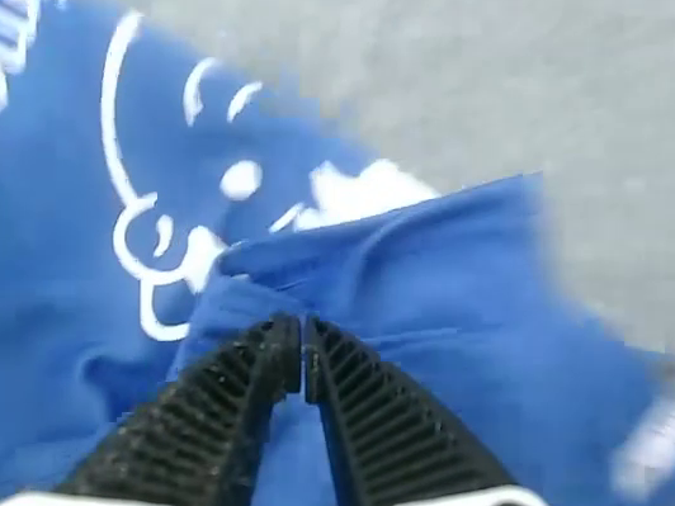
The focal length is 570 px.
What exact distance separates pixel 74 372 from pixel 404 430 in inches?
4.49

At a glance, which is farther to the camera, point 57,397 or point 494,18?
point 494,18

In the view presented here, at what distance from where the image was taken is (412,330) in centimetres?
17.1

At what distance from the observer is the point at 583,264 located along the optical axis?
19.7cm

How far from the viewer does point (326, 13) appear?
0.635 feet

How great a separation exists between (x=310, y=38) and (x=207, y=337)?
0.104 metres

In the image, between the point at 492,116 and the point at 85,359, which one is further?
the point at 492,116

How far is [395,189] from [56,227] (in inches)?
4.24

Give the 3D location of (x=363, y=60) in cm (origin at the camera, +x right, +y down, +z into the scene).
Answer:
(0.9, -6.5, 19.4)

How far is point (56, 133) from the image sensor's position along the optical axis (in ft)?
0.590

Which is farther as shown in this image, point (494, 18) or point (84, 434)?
point (494, 18)

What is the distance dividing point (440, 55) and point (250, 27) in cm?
6.5

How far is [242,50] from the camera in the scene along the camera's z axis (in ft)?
0.623

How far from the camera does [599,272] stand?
198mm

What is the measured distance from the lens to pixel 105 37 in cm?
18.4

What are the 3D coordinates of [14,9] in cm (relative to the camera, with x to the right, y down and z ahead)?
(-10.2, -7.7, 18.2)

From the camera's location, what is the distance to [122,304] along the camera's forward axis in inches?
7.03

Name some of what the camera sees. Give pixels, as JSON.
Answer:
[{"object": "blue shirt", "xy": [442, 273]}]
